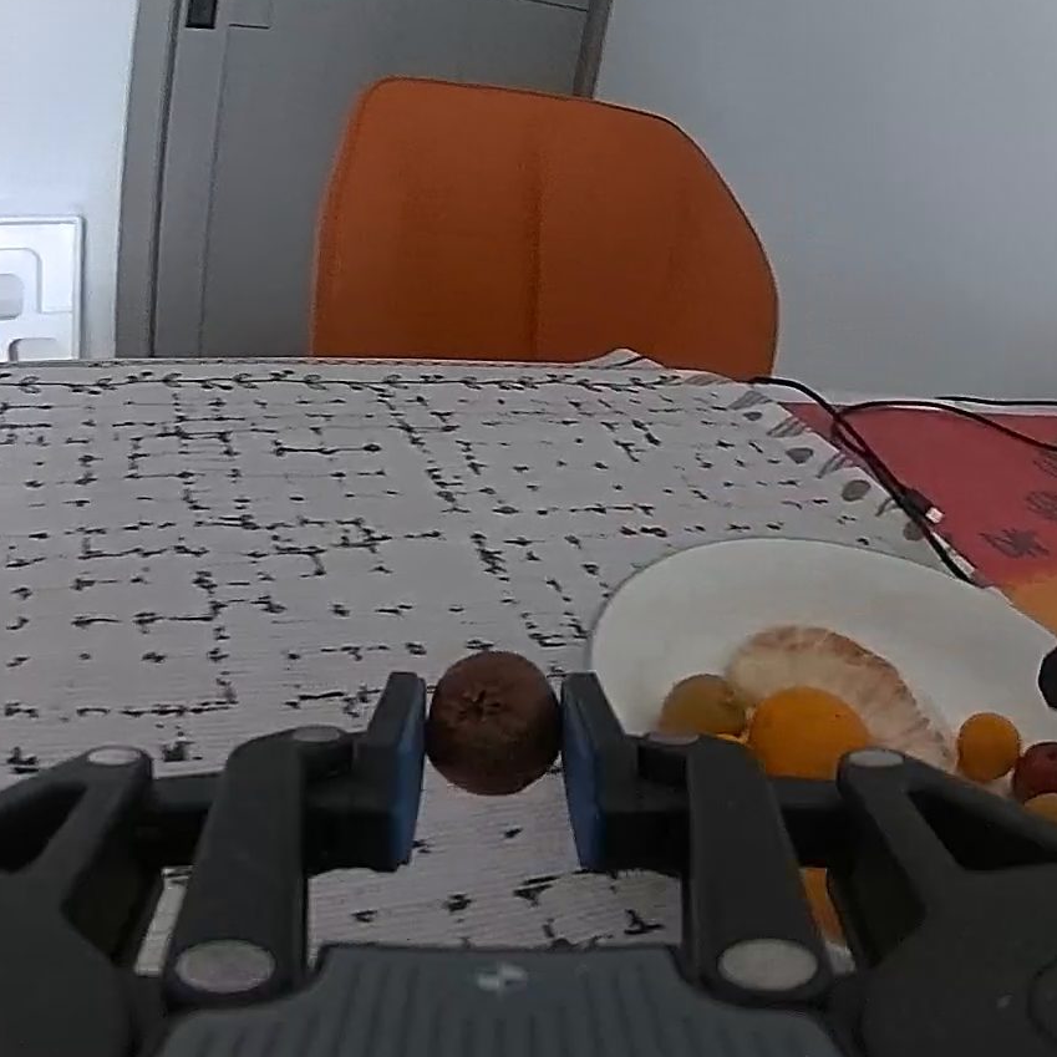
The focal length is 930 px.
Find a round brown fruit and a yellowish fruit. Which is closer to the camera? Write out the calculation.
Round brown fruit: pixel (492, 722), depth ≈ 13.1 cm
Yellowish fruit: pixel (704, 706), depth ≈ 26.1 cm
Depths: 13.1 < 26.1
Closer to the camera: round brown fruit
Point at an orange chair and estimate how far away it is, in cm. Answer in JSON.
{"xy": [539, 230], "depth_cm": 83.9}
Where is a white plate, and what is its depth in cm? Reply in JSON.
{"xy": [906, 604], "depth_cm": 32.9}
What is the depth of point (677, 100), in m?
1.481
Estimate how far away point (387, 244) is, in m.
0.704
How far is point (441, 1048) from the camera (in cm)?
5.1
